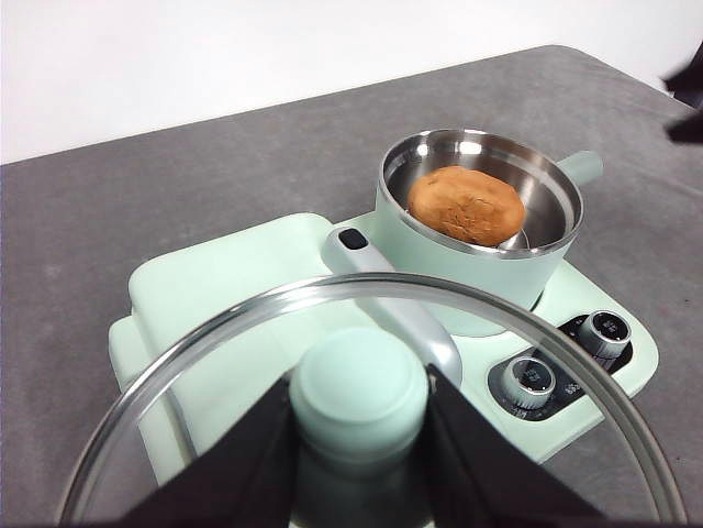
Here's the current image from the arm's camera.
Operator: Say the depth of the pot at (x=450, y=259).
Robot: 34.4 cm
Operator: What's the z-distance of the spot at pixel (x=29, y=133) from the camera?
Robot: 57.0 cm
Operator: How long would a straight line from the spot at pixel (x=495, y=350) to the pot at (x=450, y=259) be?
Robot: 8.6 cm
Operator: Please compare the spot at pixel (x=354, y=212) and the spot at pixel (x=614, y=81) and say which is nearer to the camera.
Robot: the spot at pixel (x=354, y=212)
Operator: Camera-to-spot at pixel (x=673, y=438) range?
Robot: 40.6 cm
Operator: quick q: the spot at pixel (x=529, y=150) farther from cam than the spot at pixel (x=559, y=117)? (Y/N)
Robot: N
